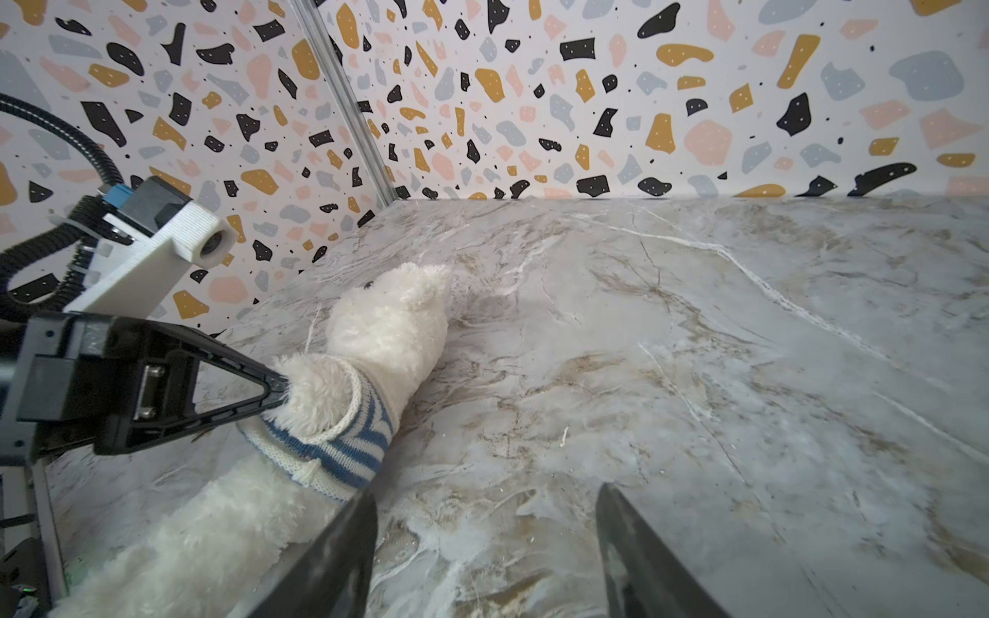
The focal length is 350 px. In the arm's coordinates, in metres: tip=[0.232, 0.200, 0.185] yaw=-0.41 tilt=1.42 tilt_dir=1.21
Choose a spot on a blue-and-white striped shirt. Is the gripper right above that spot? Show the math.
Blue-and-white striped shirt: at (343, 444)
Spot straight below the gripper: below the picture
Offset right in the picture ≈ -0.122 m
Offset up in the picture ≈ 0.092 m
Picture right, in the arm's axes = (cos(yaw), sin(yaw)) = (cos(-0.41), sin(-0.41)) = (0.917, -0.399)
Picture up, in the arm's axes = (-sin(yaw), cos(yaw)) = (0.399, 0.917)
Move = offset right × picture right + offset up × picture up = -0.122 × (0.917, -0.399) + 0.092 × (0.399, 0.917) = (-0.075, 0.133) m
Goal = tip + move = (0.232, 0.200) + (-0.075, 0.133) = (0.157, 0.333) m
Distance to move = √((-0.075)² + 0.133²) = 0.153 m
Lined up (within 0.02 m)? 0.153 ≥ 0.02, so no
